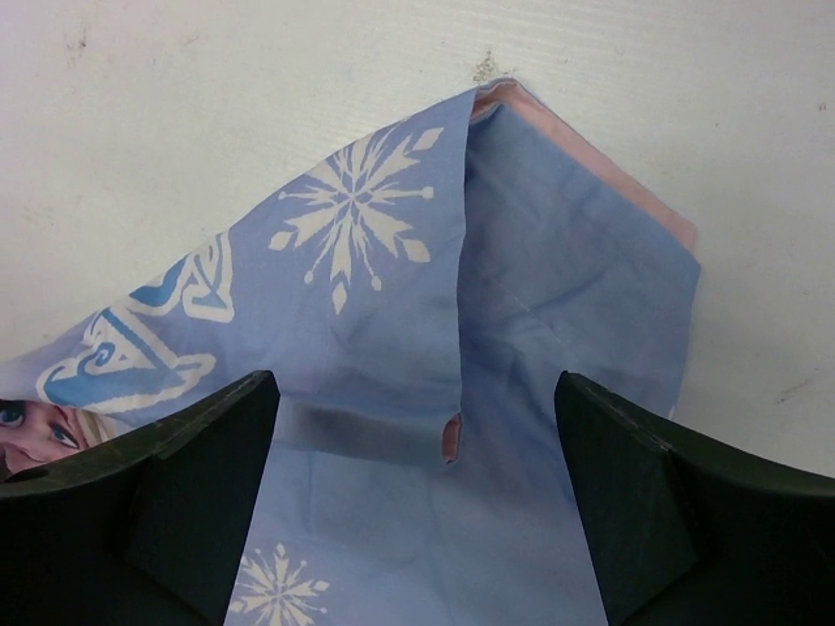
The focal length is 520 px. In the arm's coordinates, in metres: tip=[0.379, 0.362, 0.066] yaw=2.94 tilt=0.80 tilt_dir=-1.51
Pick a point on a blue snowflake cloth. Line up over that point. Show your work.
Blue snowflake cloth: at (422, 283)
Spot straight below the gripper: (425, 373)
Error right in the image ≈ -0.002 m
Error up in the image ≈ 0.028 m
Image right, in the arm's axes = (cos(yaw), sin(yaw)) = (cos(2.94), sin(2.94)) = (-0.980, 0.200)
Image up, in the arm's axes = (-sin(yaw), cos(yaw)) = (-0.200, -0.980)
Move = error right * image right + error up * image up = -0.002 * (-0.980, 0.200) + 0.028 * (-0.200, -0.980) = (-0.004, -0.028) m
Goal = tip + move = (0.379, 0.362) + (-0.004, -0.028) = (0.375, 0.334) m
Distance to move = sqrt((-0.004)^2 + (-0.028)^2) = 0.028 m
Lined up before the move (within 0.02 m)? 0.028 >= 0.02, so no
